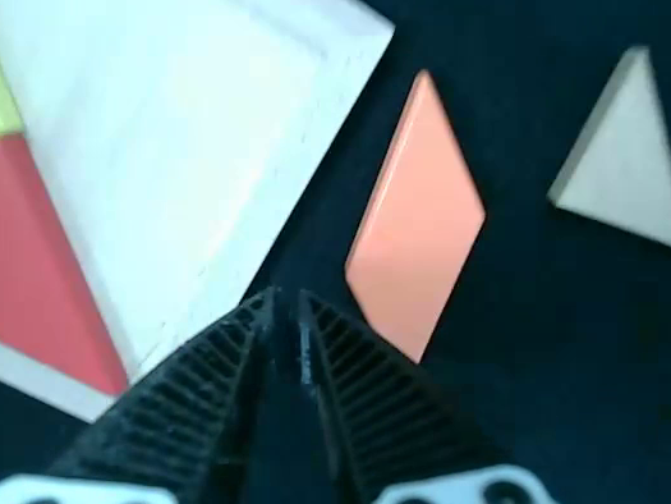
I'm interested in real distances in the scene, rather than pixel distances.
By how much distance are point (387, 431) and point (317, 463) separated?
0.091m

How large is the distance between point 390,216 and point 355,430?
0.063 meters

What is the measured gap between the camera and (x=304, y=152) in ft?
0.451

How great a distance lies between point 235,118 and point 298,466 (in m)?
0.103

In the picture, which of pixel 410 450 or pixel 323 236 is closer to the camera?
pixel 410 450

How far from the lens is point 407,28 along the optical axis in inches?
5.08

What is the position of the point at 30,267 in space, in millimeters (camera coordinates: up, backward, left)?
(-4, -143, 76)

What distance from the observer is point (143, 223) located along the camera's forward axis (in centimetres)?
14.4

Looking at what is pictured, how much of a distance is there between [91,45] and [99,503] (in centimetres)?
9.7

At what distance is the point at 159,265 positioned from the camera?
14.8 cm

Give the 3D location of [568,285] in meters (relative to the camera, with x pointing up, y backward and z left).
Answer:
(-0.009, -0.154, -0.061)

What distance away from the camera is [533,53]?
132mm

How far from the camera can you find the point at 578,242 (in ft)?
0.491

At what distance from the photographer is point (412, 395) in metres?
0.098

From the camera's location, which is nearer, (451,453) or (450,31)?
(451,453)

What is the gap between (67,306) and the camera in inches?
5.78

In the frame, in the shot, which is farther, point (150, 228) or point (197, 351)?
point (150, 228)

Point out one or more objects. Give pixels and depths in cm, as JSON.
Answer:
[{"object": "grey triangle", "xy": [630, 164], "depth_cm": 13.4}, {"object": "wooden tray", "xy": [344, 30], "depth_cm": 12.7}, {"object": "orange parallelogram", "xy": [417, 221], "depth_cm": 14.3}]
